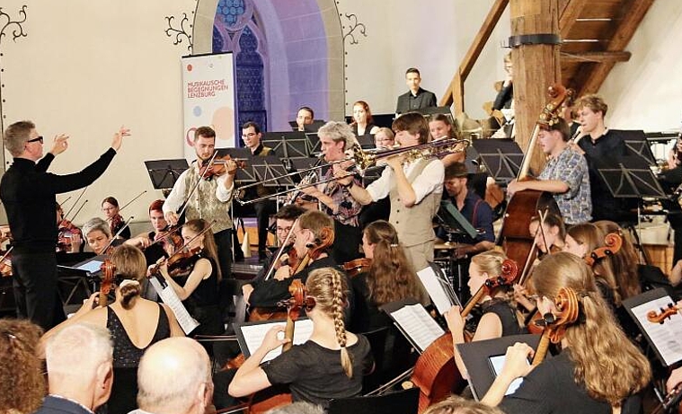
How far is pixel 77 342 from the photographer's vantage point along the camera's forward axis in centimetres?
277

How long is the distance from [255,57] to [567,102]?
691cm

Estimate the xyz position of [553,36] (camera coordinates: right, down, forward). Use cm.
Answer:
(151, -121, 706)

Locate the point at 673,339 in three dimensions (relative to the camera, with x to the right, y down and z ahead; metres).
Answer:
(1.26, 0.50, 3.79)

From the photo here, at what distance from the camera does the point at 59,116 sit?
10.1 meters

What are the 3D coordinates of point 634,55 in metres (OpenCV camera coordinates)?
(2.99, -1.55, 10.17)

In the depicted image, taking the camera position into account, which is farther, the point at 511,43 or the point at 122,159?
the point at 122,159

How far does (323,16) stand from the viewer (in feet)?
39.1

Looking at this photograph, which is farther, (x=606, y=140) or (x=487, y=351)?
(x=606, y=140)

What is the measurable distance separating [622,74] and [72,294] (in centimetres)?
637

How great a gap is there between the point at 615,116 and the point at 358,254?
519cm

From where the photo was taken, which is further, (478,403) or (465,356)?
(465,356)

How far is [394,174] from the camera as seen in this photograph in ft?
18.5

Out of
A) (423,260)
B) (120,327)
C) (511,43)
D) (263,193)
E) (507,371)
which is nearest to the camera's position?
(507,371)

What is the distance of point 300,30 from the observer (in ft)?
39.9

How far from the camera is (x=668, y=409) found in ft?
12.0

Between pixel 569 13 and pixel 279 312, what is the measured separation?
557 cm

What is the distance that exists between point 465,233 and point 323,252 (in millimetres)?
1506

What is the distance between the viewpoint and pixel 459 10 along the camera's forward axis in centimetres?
1148

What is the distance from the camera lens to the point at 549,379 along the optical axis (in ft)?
9.59

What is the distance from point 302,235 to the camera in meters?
5.16

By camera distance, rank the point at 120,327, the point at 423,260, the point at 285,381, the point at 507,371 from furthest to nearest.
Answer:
the point at 423,260
the point at 120,327
the point at 285,381
the point at 507,371

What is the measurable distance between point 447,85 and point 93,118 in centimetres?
408
